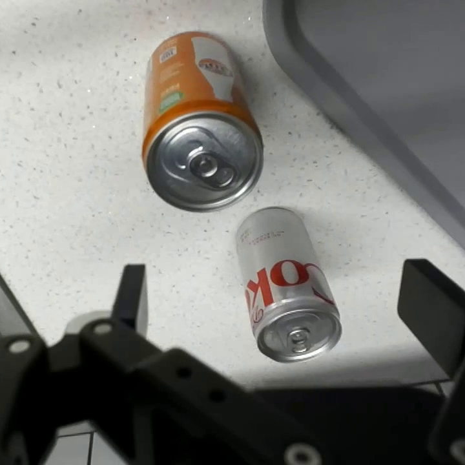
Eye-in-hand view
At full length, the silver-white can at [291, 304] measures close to 11.3 cm.
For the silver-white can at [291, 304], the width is 5.4 cm.
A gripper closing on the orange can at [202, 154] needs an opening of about 4.9 cm.
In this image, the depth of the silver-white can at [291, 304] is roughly 28.9 cm.
